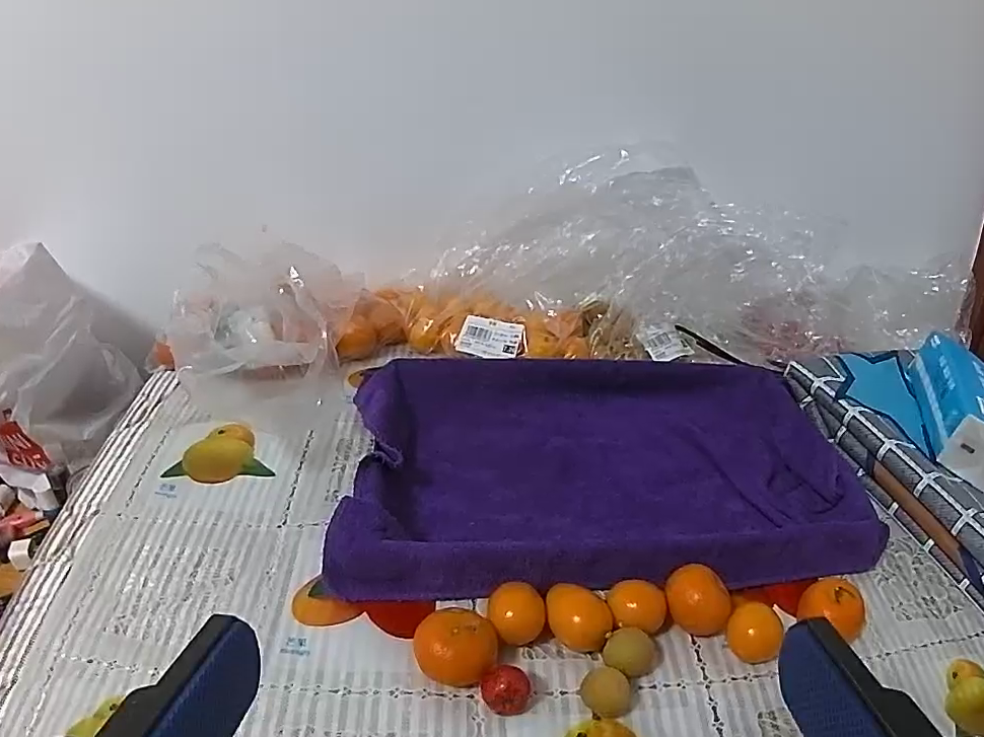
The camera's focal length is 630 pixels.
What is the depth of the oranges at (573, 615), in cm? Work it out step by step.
Physical size: about 3.9 cm
Edge pixels: (545, 595), (605, 638)
Size in the image = sqrt((605 - 545)^2 + (638 - 595)^2) = 74 px
Distance = focal length * physical size / size in the image = 630 * 3.9 / 74 = 33.2 cm
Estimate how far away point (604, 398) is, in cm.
51.1
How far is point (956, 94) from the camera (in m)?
0.52
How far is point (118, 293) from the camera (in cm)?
59.9
